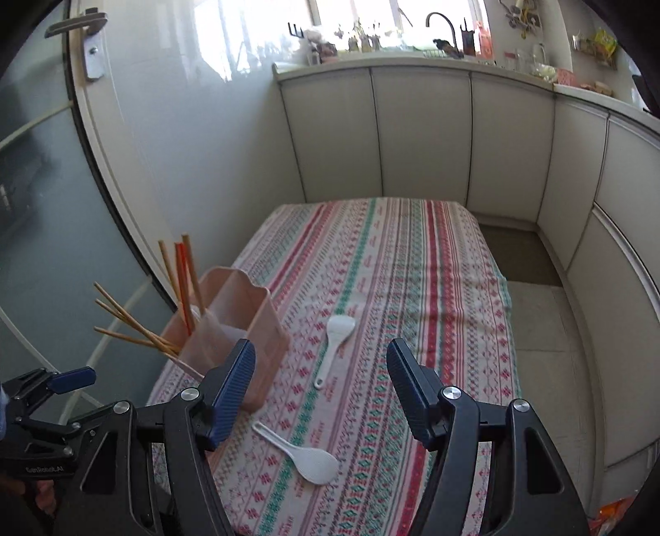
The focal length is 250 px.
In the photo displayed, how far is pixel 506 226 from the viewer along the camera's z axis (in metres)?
0.988

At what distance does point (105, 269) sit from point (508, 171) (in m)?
1.340

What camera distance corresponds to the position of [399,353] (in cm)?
10.0

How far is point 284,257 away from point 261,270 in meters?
0.064

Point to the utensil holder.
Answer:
(243,326)

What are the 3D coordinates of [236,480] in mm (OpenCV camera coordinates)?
(-113, 267, 240)

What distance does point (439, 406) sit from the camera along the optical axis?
6.9 centimetres

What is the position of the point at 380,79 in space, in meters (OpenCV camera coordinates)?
(0.227, -0.776, 0.743)

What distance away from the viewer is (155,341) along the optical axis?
24.3 cm

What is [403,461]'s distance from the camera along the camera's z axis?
0.238 meters

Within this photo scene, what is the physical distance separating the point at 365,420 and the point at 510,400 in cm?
21.0

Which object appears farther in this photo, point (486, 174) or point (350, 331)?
point (486, 174)

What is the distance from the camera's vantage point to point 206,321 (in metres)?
0.282

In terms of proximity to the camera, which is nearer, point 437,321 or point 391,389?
point 391,389

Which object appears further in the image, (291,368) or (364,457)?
(291,368)

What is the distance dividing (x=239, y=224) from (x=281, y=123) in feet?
1.720

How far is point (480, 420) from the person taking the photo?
61 mm

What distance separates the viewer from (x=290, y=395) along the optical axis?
333mm
